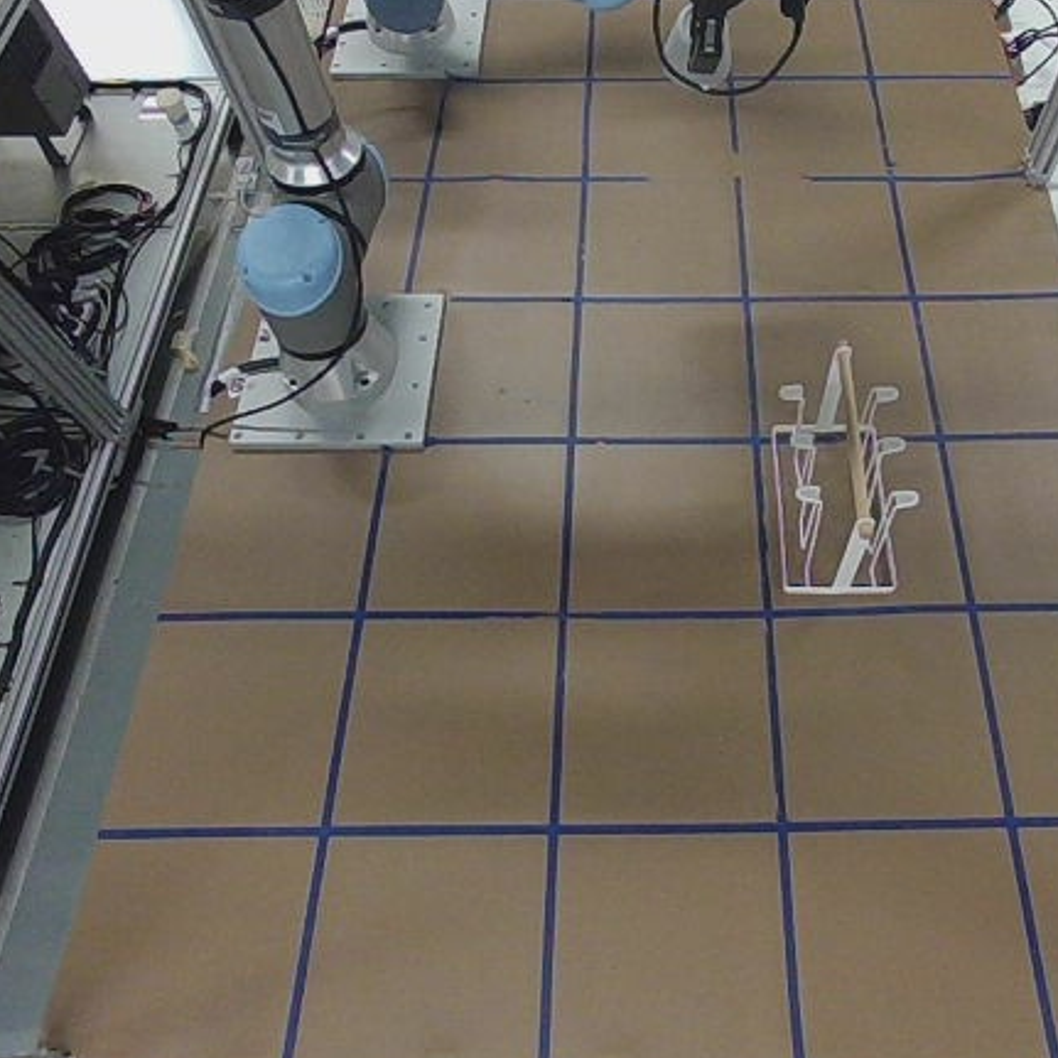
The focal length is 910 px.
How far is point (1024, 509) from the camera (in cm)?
112.3
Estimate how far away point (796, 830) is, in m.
0.94
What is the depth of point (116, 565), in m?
1.98
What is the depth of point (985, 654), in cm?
103.4
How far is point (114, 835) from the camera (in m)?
0.94
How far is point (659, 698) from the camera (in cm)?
101.2
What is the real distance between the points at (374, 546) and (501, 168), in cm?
67.1
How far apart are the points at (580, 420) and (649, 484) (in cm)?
13.3
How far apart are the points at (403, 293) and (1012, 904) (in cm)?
107.0
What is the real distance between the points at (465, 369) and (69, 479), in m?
1.16
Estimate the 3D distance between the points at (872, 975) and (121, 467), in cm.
185.1
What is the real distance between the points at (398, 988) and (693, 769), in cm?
35.4
